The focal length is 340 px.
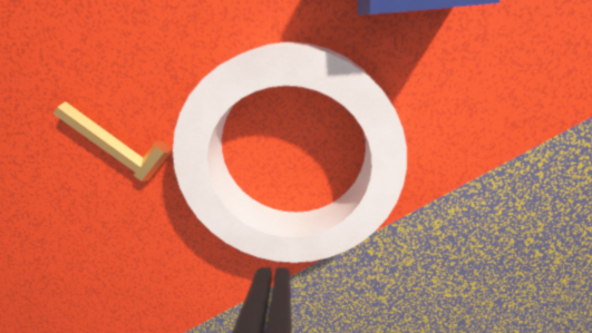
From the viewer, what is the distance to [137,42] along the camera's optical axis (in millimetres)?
165

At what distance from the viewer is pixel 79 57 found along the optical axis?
0.556ft

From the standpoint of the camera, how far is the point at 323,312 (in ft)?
0.738

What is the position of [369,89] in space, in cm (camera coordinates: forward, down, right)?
(14.2, -3.2, 3.1)

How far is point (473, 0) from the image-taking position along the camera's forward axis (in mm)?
110

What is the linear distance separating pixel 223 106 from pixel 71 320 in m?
0.199

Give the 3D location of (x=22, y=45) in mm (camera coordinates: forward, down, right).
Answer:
(169, -58, -130)

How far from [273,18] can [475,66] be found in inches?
3.81

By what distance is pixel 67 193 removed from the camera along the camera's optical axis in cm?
20.0

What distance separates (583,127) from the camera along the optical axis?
166 millimetres

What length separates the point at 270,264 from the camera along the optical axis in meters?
0.211

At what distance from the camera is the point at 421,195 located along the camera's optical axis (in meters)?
0.186

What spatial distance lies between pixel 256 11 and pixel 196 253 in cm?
14.1

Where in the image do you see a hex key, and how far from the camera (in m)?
(115, 145), 0.179 m

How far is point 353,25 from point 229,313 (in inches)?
7.57
